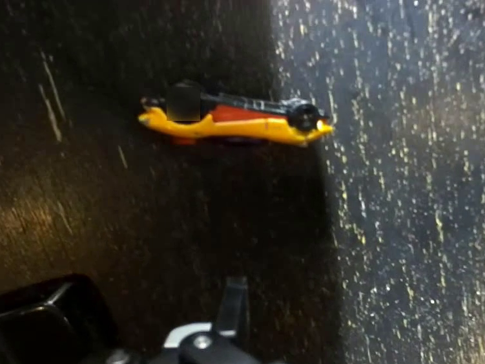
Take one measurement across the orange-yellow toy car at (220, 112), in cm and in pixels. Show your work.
Actual size: about 6.7 cm
Edges: (143, 112), (325, 114)
Size in the image = sqrt((325 - 143)^2 + (114 - 112)^2) = 182 px
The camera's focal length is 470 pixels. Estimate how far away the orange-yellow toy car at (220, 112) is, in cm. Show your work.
Distance from the camera = focal length * actual size / size in the image = 470 * 6.7 / 182 = 17.3 cm
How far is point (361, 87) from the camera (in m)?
0.202
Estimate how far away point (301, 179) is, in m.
0.213
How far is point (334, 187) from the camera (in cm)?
21.6
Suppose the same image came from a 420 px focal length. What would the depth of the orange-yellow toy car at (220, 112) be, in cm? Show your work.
Distance from the camera = focal length * actual size / size in the image = 420 * 6.7 / 182 = 15.5 cm
